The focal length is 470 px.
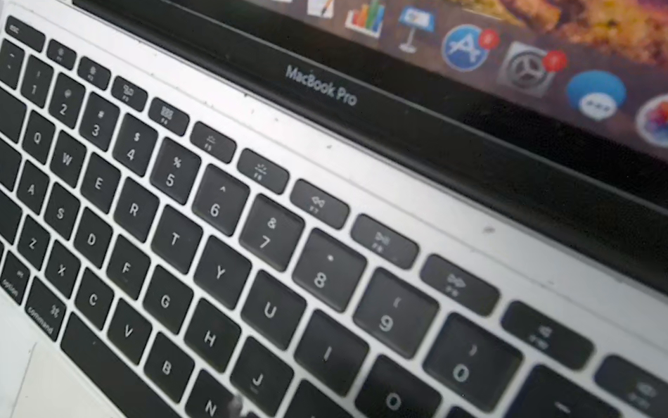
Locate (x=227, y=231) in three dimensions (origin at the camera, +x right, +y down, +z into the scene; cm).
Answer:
(-3.3, 0.6, 14.2)

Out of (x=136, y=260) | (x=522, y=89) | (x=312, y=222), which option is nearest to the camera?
(x=522, y=89)

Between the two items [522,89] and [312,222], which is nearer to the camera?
[522,89]

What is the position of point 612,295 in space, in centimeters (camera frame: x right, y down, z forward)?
(5.4, 1.6, 11.3)

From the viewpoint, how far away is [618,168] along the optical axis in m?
0.111

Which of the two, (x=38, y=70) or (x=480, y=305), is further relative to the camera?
(x=38, y=70)

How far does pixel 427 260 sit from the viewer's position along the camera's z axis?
0.123m

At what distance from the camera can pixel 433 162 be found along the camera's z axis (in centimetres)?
12.6

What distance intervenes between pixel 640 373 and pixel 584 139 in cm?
4.4

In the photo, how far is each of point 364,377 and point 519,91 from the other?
7.4 centimetres

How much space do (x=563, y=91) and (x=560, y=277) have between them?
0.036m

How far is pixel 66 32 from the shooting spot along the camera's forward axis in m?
0.163

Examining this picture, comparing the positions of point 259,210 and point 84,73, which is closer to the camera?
point 259,210

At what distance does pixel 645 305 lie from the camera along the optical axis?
0.111m

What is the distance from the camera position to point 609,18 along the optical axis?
10.1 centimetres

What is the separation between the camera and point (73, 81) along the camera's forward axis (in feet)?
0.530

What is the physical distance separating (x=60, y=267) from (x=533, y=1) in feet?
0.558

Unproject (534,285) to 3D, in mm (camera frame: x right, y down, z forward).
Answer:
(41, 15, 117)

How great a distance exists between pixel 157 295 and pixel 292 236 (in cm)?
5.4

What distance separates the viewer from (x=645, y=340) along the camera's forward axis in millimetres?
112

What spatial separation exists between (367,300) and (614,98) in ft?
0.217

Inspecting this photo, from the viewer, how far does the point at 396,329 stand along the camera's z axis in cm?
12.7

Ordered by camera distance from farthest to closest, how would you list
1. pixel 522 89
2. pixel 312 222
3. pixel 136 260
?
pixel 136 260
pixel 312 222
pixel 522 89
